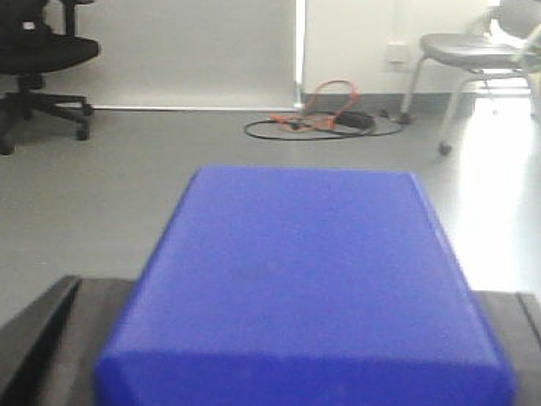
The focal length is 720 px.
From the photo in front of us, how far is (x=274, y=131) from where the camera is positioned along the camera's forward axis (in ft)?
11.03

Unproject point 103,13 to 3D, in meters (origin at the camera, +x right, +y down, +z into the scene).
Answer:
(-0.791, -0.896, 3.404)

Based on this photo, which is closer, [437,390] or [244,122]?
[437,390]

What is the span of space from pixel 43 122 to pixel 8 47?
47.0 centimetres

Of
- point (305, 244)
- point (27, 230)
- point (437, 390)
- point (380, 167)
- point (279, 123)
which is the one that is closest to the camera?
point (437, 390)

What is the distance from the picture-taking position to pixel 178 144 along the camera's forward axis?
3.18m

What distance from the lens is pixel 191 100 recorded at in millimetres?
3585

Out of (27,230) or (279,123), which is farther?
(279,123)

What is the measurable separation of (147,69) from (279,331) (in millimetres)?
3553

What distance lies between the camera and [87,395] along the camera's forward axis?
88 millimetres

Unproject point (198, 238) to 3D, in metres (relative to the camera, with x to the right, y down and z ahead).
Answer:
(-0.010, 0.005, 0.098)

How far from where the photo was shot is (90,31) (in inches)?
135.22

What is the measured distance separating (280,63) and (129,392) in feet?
11.57

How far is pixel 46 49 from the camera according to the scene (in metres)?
3.11

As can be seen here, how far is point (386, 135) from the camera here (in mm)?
3342

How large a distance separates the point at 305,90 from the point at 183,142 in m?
0.72

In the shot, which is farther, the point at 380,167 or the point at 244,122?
the point at 244,122

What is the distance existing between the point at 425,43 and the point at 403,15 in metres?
0.26

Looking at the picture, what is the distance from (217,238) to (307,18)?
3.44 m

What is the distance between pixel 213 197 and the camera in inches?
4.32

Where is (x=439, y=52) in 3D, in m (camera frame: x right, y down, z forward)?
(0.739, -0.664, 3.150)

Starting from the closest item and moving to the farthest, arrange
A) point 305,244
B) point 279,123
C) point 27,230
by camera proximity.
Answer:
point 305,244 < point 27,230 < point 279,123

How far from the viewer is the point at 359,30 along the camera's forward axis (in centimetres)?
344.7
